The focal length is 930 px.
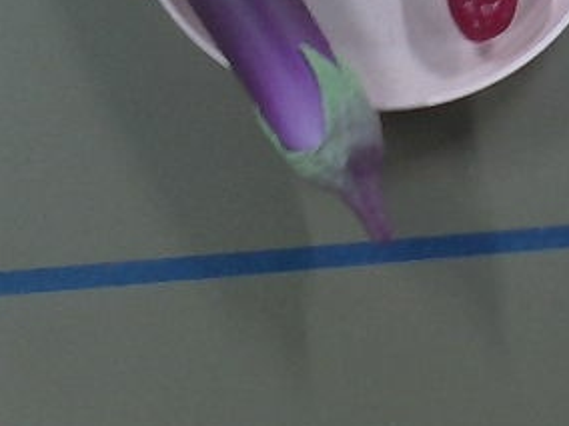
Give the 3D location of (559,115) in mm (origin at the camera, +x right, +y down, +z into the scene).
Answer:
(115, -42, 383)

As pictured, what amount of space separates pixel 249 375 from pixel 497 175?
0.13m

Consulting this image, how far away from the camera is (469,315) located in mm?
370

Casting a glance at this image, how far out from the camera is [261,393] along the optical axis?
1.226 ft

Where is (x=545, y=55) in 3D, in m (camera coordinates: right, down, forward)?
(0.110, -0.067, 0.390)

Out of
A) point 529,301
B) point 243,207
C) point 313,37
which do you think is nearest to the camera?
point 313,37

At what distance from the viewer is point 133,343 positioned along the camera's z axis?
0.39 metres

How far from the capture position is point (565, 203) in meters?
0.38

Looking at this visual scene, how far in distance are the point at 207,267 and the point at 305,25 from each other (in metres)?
0.11

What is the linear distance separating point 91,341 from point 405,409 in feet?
0.43

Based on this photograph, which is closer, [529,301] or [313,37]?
[313,37]

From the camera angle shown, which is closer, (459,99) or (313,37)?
(313,37)

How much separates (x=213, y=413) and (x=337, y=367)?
5.3 cm

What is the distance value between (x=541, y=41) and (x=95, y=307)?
20.8 cm

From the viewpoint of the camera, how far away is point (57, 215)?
0.40 meters

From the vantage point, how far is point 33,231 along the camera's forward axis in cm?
40.1

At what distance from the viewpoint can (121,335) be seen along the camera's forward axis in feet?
1.27

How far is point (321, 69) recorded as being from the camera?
0.33 meters

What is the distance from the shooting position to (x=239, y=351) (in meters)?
0.38

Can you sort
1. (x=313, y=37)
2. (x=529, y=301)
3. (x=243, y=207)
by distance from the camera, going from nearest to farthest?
(x=313, y=37) → (x=529, y=301) → (x=243, y=207)

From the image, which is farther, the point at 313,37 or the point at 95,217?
the point at 95,217

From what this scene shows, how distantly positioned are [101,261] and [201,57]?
9.6 centimetres

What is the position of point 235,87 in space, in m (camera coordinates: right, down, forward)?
(-0.020, -0.053, 0.404)
